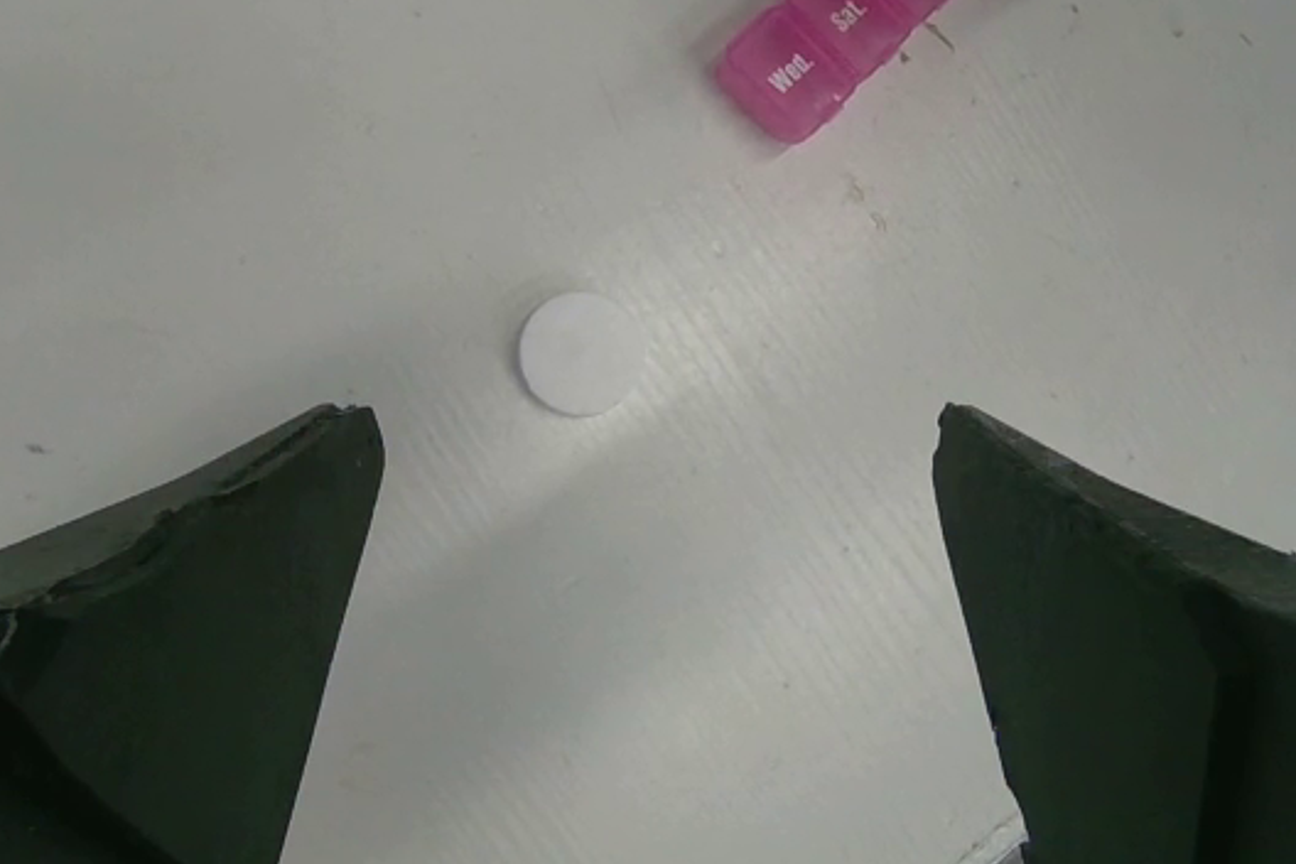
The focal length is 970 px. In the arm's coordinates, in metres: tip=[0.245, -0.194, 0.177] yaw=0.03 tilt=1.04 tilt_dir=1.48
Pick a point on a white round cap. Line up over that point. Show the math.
White round cap: at (580, 349)
Spot straight below the gripper: (560, 441)
Offset right in the picture ≈ 0.006 m
Offset up in the picture ≈ 0.029 m
Picture right, in the arm's axes = (cos(yaw), sin(yaw)) = (cos(0.03), sin(0.03)) = (1.000, 0.030)
Picture up, in the arm's axes = (-sin(yaw), cos(yaw)) = (-0.030, 1.000)
Move = offset right × picture right + offset up × picture up = 0.006 × (1.000, 0.030) + 0.029 × (-0.030, 1.000) = (0.005, 0.029) m
Target = tip + move = (0.245, -0.194) + (0.005, 0.029) = (0.250, -0.165) m
Length of the move = √(0.005² + 0.029²) = 0.029 m
Lined up to begin with (within 0.02 m)? 0.029 ≥ 0.02, so no
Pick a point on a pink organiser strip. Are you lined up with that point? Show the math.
Pink organiser strip: at (791, 67)
Spot straight below the gripper: (560, 441)
Offset right in the picture ≈ 0.070 m
Offset up in the picture ≈ 0.118 m
Picture right, in the arm's axes = (cos(yaw), sin(yaw)) = (cos(0.03), sin(0.03)) = (1.000, 0.030)
Picture up, in the arm's axes = (-sin(yaw), cos(yaw)) = (-0.030, 1.000)
Move = offset right × picture right + offset up × picture up = 0.070 × (1.000, 0.030) + 0.118 × (-0.030, 1.000) = (0.066, 0.120) m
Target = tip + move = (0.245, -0.194) + (0.066, 0.120) = (0.311, -0.074) m
Length of the move = √(0.066² + 0.120²) = 0.137 m
Lined up (within 0.02 m)? 0.137 ≥ 0.02, so no
